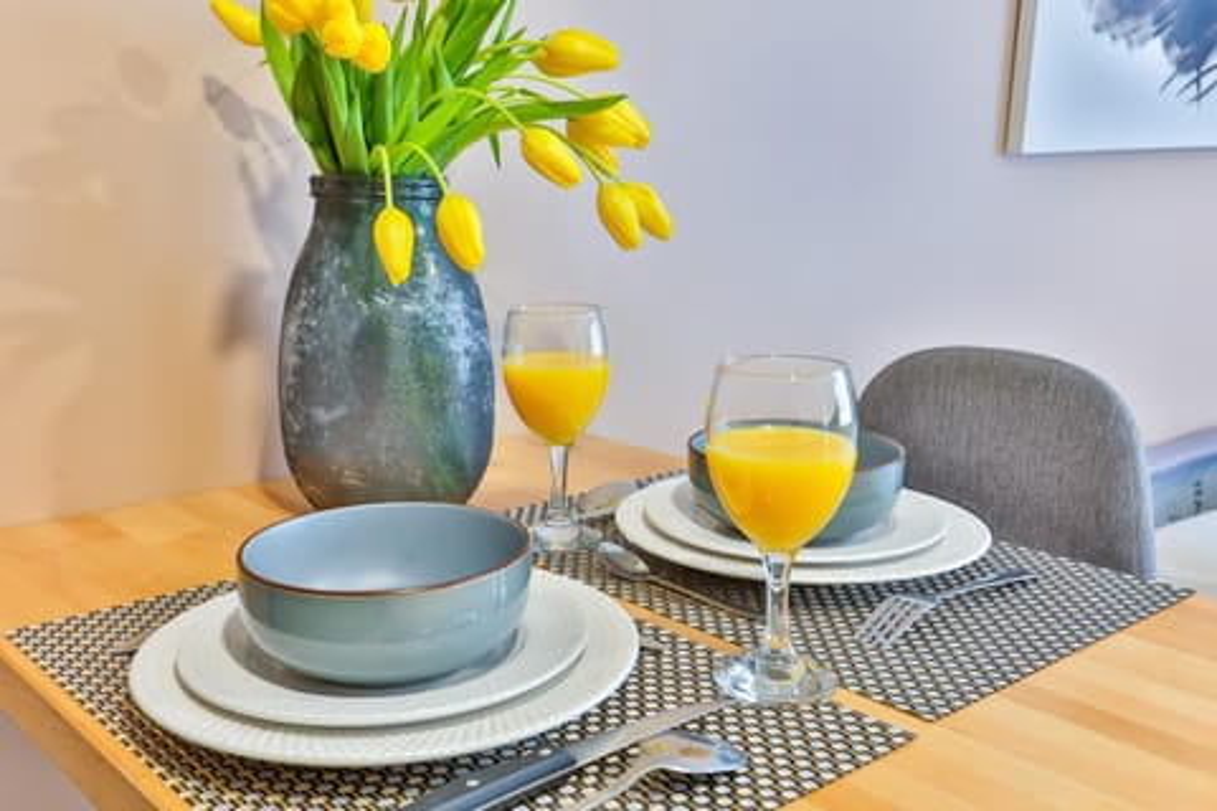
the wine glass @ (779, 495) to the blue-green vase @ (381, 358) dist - 0.389 m
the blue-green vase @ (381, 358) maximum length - 0.236 m
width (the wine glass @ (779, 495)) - 0.073 m
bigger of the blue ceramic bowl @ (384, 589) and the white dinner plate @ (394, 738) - The white dinner plate
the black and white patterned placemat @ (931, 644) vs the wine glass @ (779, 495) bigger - The black and white patterned placemat
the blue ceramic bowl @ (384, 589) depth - 1.070 m
